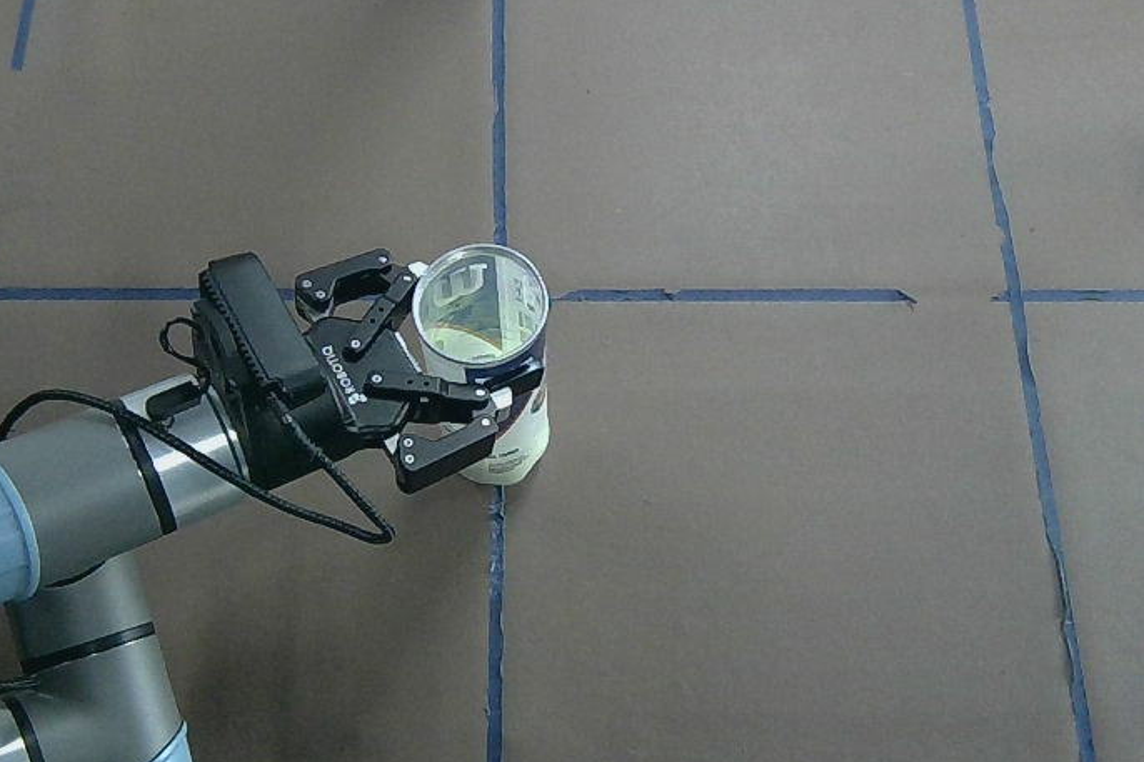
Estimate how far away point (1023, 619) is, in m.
0.815
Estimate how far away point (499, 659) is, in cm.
79.7
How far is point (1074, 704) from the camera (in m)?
0.791
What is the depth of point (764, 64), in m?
0.978
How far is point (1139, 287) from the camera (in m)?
0.900
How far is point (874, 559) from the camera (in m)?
0.827
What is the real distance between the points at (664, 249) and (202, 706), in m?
0.479
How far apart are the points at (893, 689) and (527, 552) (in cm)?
26.6
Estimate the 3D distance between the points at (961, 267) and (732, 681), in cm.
37.5
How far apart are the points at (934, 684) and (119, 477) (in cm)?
54.9
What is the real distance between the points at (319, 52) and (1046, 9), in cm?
61.7
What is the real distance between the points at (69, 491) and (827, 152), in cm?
65.5
